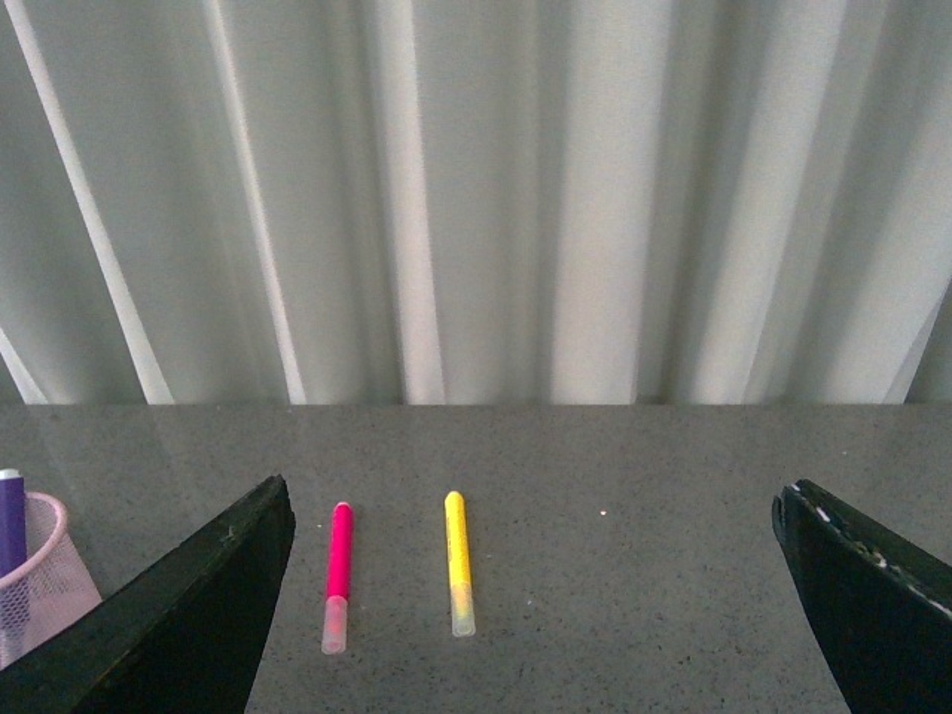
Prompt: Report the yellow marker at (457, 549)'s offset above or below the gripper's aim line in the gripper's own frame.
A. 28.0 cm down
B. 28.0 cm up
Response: A.

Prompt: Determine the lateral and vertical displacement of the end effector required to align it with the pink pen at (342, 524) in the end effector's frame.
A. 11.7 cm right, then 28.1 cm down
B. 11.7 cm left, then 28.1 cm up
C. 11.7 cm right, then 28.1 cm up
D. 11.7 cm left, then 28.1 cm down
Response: D.

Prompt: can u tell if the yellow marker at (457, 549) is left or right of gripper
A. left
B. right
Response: A.

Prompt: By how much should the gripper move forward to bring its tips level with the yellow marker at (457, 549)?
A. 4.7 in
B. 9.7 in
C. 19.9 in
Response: B.

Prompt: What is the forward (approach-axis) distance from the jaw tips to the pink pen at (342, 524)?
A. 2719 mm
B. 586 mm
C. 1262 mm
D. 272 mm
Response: D.

